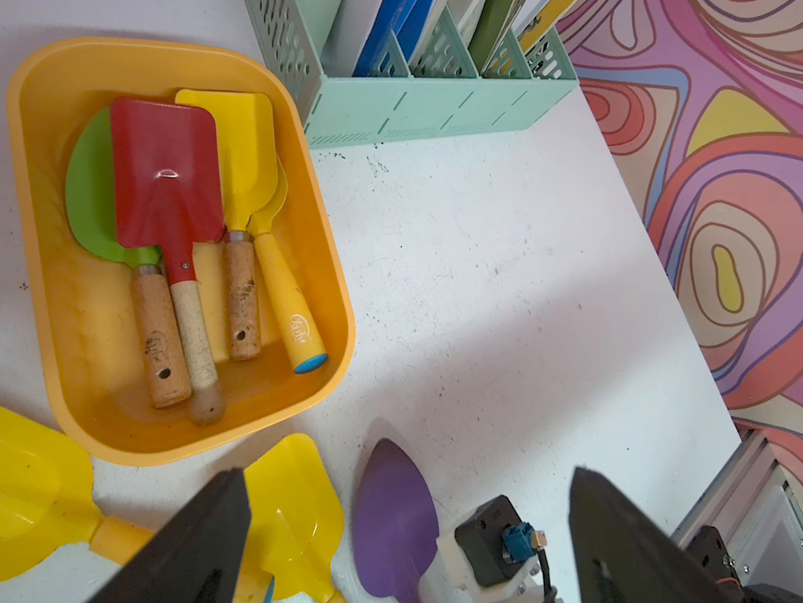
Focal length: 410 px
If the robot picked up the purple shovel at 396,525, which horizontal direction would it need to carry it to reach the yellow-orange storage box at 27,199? left
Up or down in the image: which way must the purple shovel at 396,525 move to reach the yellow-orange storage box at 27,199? up
